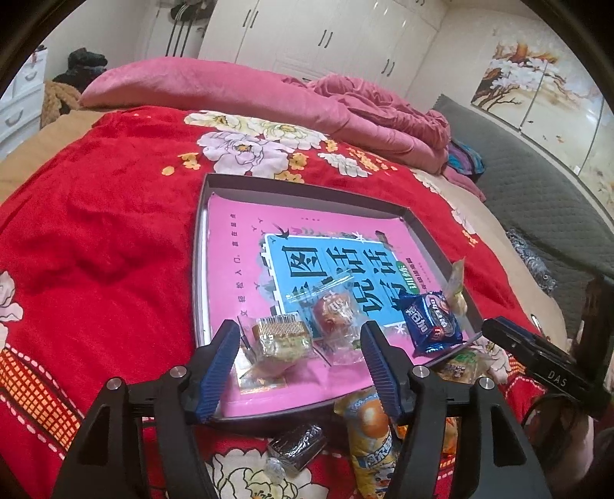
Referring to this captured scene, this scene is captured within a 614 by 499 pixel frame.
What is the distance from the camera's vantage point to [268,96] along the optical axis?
495 millimetres

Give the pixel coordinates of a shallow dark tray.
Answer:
[201, 276]

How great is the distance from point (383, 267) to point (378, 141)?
57.7 cm

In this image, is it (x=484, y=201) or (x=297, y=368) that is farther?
(x=484, y=201)

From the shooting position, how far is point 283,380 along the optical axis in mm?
147

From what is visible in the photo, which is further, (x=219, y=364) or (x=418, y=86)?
(x=418, y=86)

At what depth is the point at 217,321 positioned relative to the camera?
15.9cm

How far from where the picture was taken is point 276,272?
0.21 meters

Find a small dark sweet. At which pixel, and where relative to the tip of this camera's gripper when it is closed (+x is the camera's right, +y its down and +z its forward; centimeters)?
[297, 445], offset (-0.3, 6.9, -2.4)

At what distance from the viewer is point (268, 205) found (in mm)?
266

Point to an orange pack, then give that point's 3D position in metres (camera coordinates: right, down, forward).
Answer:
[370, 434], at (0.040, 0.101, 0.109)

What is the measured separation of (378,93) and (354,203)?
2.719 ft

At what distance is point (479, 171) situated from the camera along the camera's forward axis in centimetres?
121.5

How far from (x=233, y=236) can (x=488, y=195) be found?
1.72 meters

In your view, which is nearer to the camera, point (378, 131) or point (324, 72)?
point (378, 131)

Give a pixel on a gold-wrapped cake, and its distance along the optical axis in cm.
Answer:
(280,337), 14.2 cm

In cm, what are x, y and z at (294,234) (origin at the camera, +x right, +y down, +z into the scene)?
(-0.8, -3.0, 25.2)

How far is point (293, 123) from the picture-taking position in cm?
53.0

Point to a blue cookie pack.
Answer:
(431, 322)

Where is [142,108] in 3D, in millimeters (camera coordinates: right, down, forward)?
(-357, -345, 351)

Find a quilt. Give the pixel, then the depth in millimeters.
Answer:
(238, 88), 456 millimeters

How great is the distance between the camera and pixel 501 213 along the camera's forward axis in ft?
3.62

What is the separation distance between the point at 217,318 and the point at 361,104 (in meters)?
0.78
